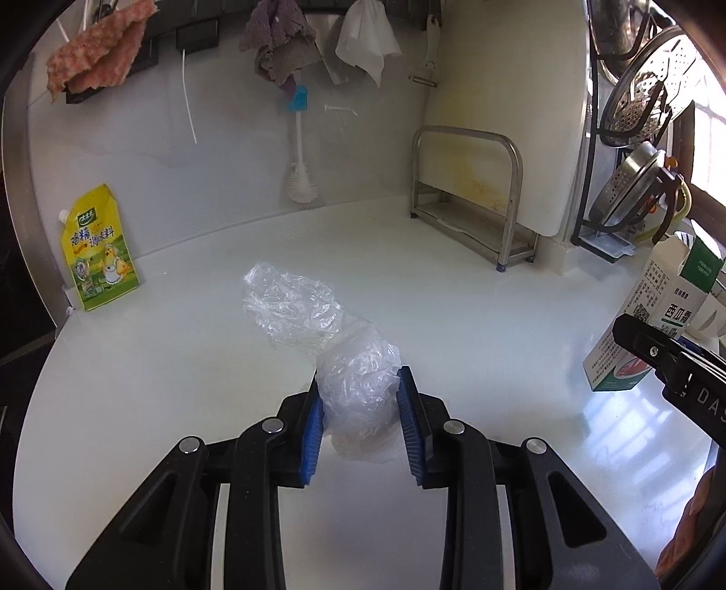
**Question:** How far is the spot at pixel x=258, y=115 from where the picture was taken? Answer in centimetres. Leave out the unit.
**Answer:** 30.5

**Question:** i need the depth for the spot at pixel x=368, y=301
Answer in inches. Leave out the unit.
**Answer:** 11.2

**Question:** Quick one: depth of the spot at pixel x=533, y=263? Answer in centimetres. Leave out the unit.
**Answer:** 34.7

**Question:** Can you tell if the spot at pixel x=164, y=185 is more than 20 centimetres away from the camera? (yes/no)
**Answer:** yes

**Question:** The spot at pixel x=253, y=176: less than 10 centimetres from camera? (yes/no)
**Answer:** no

